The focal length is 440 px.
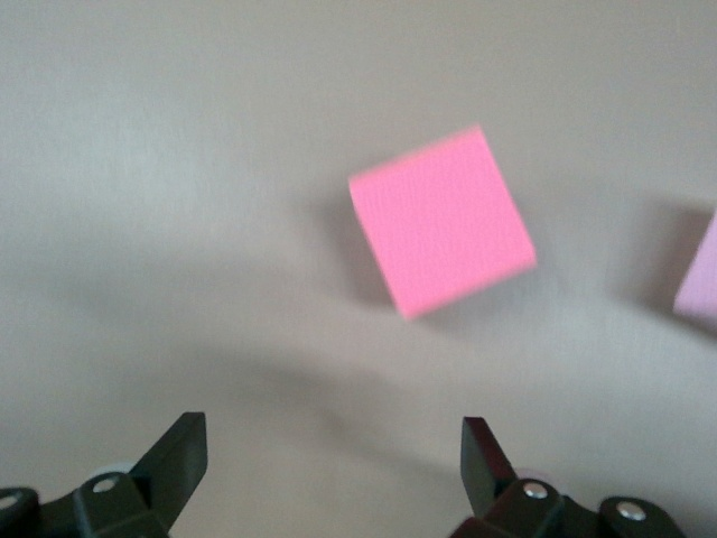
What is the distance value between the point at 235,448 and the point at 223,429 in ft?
0.041

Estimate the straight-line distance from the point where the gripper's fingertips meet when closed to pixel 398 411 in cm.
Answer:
7.7

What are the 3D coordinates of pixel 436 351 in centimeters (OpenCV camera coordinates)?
(4.0, 4.2, 23.5)

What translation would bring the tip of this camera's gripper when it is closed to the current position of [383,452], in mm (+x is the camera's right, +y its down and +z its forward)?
(22, 34, 69)

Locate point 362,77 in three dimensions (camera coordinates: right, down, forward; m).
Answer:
(0.000, -0.110, 0.243)

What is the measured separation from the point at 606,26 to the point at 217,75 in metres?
0.219

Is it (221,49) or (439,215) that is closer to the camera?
(439,215)

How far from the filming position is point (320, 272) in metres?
0.239

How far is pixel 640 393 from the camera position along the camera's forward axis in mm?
230

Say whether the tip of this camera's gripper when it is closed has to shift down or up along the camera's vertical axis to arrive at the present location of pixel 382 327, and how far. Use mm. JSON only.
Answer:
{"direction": "up", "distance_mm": 33}

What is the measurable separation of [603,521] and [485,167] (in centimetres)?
12.6

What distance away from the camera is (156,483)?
0.115 meters

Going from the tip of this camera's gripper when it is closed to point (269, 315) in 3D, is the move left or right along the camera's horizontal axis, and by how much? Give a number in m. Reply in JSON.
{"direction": "left", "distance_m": 0.041}

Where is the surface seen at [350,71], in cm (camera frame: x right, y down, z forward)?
(-0.7, -11.4, 24.3)

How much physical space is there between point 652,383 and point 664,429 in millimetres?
25

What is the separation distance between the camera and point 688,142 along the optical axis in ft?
0.770

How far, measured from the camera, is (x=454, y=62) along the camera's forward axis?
241 mm

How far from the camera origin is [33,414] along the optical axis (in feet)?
0.790

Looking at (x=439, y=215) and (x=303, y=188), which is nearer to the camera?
(x=439, y=215)

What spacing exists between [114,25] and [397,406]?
0.270 metres

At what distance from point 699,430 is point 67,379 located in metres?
0.345

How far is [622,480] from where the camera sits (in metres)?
0.229

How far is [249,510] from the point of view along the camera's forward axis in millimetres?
235

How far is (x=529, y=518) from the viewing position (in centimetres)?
9.4

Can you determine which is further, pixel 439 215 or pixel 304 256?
pixel 304 256
